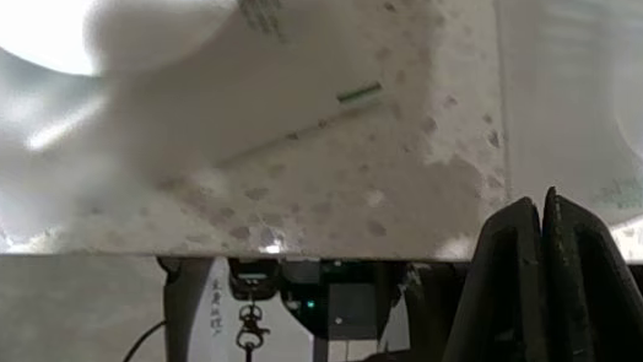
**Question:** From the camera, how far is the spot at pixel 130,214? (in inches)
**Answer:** 7.9 in

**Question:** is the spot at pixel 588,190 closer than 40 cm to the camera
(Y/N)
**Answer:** Y

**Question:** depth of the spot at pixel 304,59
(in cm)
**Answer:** 17.9 cm

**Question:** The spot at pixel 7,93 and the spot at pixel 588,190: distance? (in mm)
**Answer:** 135 mm

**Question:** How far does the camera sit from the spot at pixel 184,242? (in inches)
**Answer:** 8.1 in

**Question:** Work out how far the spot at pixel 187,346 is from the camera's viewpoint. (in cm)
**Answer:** 101.3 cm

